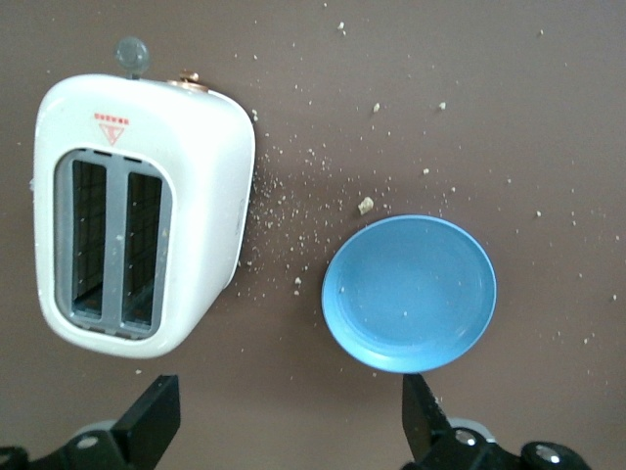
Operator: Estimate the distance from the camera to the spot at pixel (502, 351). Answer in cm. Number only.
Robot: 47.3
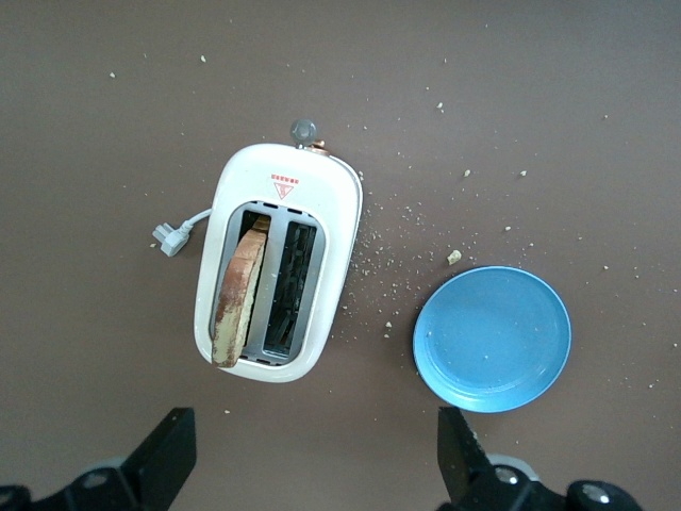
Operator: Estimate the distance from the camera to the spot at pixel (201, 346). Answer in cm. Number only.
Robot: 38.6
